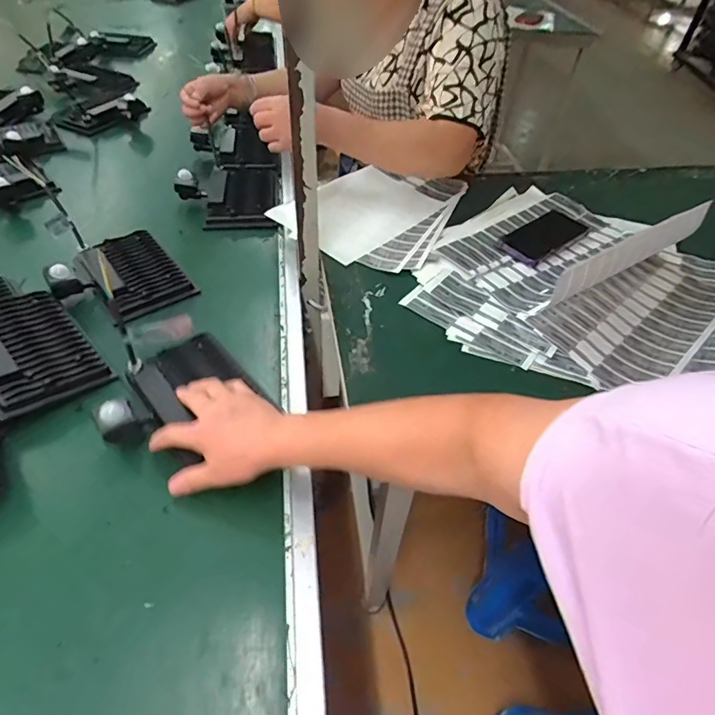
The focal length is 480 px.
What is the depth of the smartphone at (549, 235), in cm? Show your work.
Opposite edges: (499, 244), (588, 227)
Physical span across the line of sight ≈ 14.2 cm
Span in pixels = √((588 − 499)² + (244 − 227)²) = 91 px
Distance from the camera = focal length × physical span ÷ span in pixels = 480 × 14.2 ÷ 91 = 74.9 cm
